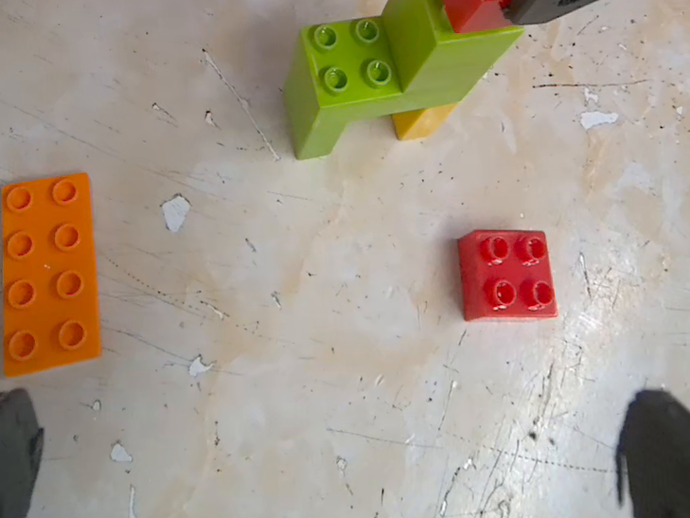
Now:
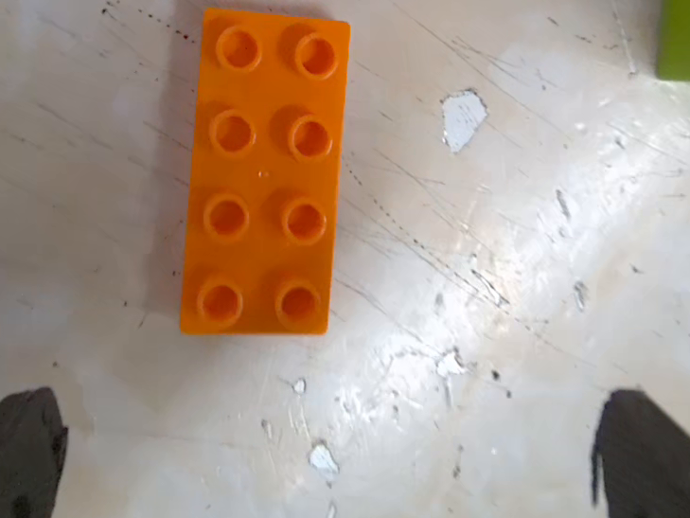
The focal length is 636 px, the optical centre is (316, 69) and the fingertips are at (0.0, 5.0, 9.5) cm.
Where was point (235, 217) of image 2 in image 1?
[27, 292]
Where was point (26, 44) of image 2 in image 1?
out of view
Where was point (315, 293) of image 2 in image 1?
[84, 325]
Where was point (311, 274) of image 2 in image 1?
[80, 314]
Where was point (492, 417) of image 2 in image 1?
[234, 395]
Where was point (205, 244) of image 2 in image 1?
[11, 314]
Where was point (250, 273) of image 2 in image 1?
[41, 323]
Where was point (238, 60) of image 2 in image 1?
[20, 205]
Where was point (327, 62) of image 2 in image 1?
[73, 193]
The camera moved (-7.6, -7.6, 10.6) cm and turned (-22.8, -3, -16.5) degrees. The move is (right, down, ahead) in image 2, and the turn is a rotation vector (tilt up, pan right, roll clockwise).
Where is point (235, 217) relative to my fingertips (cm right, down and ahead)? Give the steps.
In image 1: (27, 292)
Lens distortion: small
Corrected for the turn = (27, 292) rotated by (22.8, 3, 16.5) degrees = (61, -49)
Parallax in y = -49 − 217 = -266 px
Pixels from centre = -49 − 69 = -118 px
Depth = (focal length × move down − pixels from centre × move ahead) ÷ parallax = (636 × (-7.6) − (-118) × 10.6) ÷ (-266) = (-4833.6 − (-1250.8)) ÷ (-266) = -3582.8 ÷ (-266) = 13.5 cm
Right of the camera ≈ -1.7 cm
Down from the camera ≈ 2.9 cm
Offset = (right, down, depth) − fingertips = (-1.7, 2.9, 13.5) − (0.0, 5.0, 9.5) = (-1.7, -2.1, 4.0) cm
Would the fingertips close on that exact spot? no
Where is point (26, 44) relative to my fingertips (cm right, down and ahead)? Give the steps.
In image 1: out of view, so can't triangulate
Estimated depth ≈ 13.3 cm
Right of the camera = (x − centre x) × depth ÷ focal length = (26 − 316) × 13.3 ÷ 636 = -6.1 cm
Down from the camera = (y − centre y) × depth ÷ focal length = (44 − 69) × 13.3 ÷ 636 = -0.5 cm
Offset = (right, down, depth) − fingertips = (-6.1, -0.5, 13.3) − (0.0, 5.0, 9.5) = (-6.1, -5.5, 3.8) cm
Would the fingertips close on that exact spot? no
